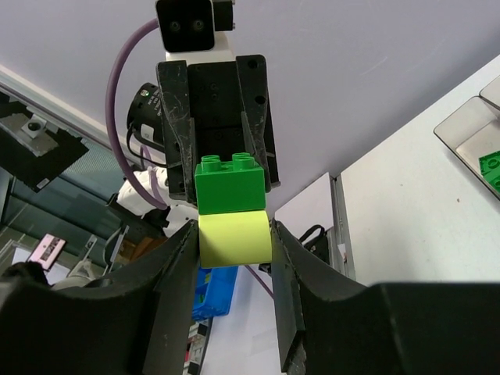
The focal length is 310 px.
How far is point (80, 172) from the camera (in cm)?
345.5
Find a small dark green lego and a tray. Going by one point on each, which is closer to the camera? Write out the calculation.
Small dark green lego: pixel (230, 187), depth ≈ 14.0 cm
Tray: pixel (469, 132), depth ≈ 50.3 cm
Compare the depths: 14.0 < 50.3
Closer to the camera: small dark green lego
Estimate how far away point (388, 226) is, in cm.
55.9
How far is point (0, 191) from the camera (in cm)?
369.9
